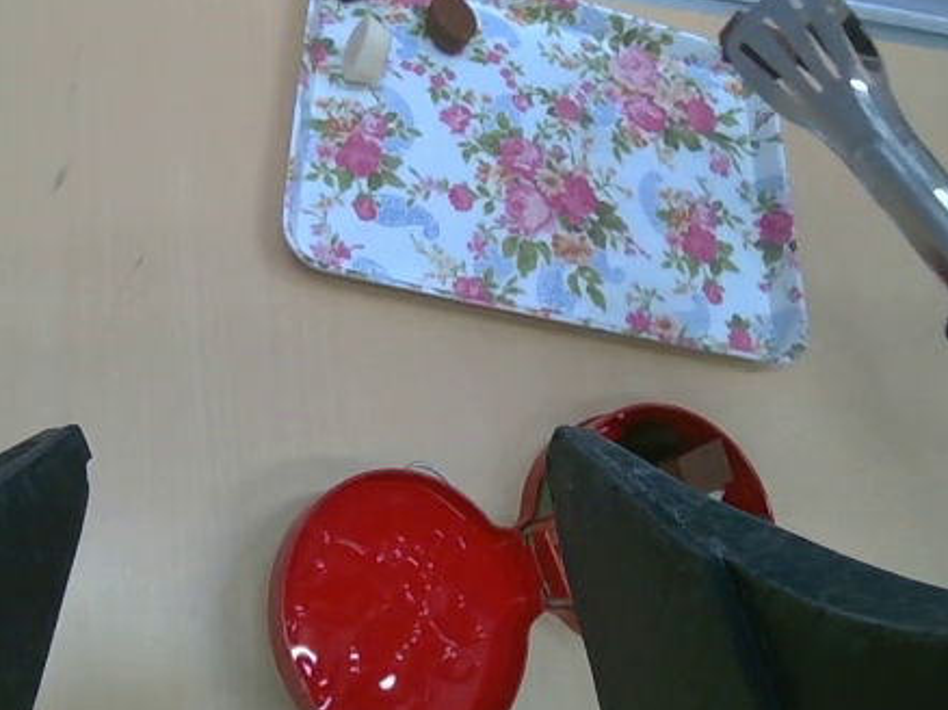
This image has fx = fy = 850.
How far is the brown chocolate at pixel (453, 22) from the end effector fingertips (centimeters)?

Looks like 37.4cm.

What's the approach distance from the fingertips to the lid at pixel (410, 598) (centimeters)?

Looks like 5.3cm.

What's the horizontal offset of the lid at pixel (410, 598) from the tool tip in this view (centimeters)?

3.0cm to the right or so.

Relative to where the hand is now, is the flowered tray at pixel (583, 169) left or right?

Pretty sure it's right.

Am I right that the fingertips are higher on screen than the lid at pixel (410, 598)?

Yes.

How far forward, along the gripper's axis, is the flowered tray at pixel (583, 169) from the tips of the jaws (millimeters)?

290mm forward.

